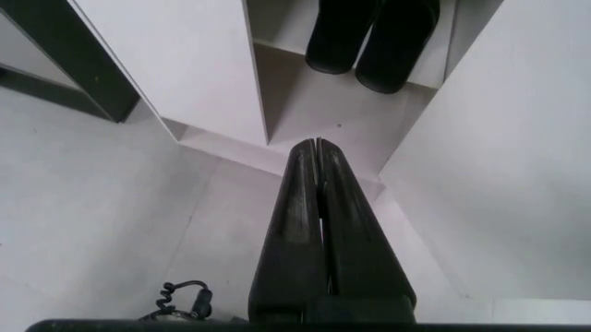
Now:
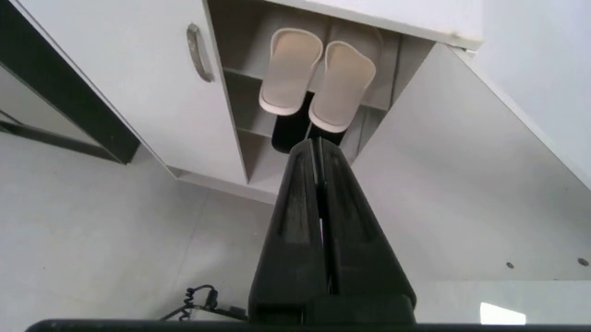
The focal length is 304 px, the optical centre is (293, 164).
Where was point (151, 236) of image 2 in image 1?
[140, 214]
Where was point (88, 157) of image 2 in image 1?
[77, 115]
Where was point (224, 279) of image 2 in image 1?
[228, 279]
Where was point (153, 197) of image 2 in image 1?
[147, 166]
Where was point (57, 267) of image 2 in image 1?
[21, 245]
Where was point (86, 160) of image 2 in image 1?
[74, 119]
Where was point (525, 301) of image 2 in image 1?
out of view
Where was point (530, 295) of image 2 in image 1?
out of view
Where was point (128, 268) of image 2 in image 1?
[107, 253]
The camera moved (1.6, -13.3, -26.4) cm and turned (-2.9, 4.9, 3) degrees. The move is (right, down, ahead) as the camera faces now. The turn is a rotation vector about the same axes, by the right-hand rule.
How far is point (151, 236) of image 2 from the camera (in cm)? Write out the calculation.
Same point in image 1: (140, 214)
Lens distortion: small
Without the rotation = (140, 214) rotated by (2.9, -4.9, -3) degrees = (110, 209)
Disparity in x = 110 - 151 = -41 px
Pixels from centre = 110 - 293 = -183 px
Depth = (focal length * move right - pixels from centre * move ahead) / disparity = (304 * 1.6 - (-183) * (-26.4)) / (-41) = (486.4 - 4831.2) / (-41) = -4344.8 / (-41) = 106.0 cm
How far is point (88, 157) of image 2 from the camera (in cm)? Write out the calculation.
Same point in image 1: (77, 115)
Lens distortion: small
Without the rotation = (77, 115) rotated by (2.9, -4.9, -3) degrees = (30, 108)
Disparity in x = 30 - 88 = -58 px
Pixels from centre = 30 - 293 = -263 px
Depth = (focal length * move right - pixels from centre * move ahead) / disparity = (304 * 1.6 - (-263) * (-26.4)) / (-58) = (486.4 - 6943.2) / (-58) = -6456.8 / (-58) = 111.3 cm
